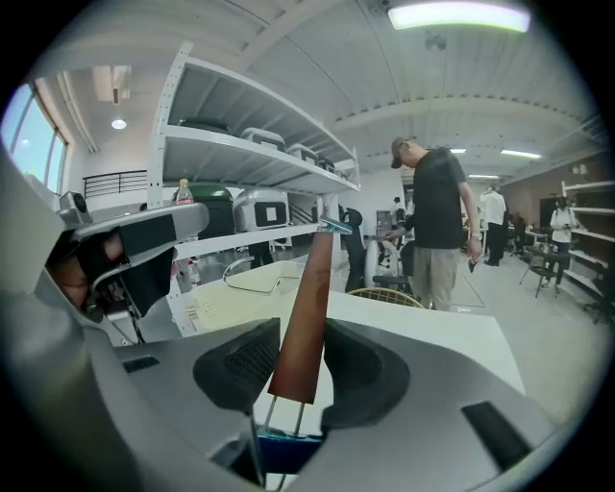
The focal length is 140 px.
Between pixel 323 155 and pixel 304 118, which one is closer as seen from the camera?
pixel 304 118

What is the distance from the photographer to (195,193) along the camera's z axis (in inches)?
20.32

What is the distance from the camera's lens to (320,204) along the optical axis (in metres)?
2.167

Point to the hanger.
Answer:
(306, 308)

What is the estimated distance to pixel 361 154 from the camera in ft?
11.423

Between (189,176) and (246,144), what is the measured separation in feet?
1.772

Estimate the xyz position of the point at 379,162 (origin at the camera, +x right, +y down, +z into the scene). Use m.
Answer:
(2.390, -2.804, 3.977)

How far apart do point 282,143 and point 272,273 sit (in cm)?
85.7

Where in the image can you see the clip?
(336, 226)

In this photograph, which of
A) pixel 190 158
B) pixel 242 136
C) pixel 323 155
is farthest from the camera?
pixel 323 155

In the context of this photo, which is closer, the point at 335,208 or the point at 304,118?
the point at 304,118

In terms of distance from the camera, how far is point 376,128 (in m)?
2.239

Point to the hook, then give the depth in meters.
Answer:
(240, 287), 0.445 meters

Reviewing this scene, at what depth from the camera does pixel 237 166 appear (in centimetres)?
77.8

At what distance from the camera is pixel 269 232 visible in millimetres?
674

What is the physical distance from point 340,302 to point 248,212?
2.150 ft

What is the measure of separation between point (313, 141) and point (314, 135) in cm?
10.8

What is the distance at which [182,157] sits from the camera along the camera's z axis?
1.646 feet

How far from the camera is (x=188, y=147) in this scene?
1.468ft

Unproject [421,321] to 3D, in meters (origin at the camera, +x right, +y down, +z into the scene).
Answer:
(0.335, 0.206, 0.327)
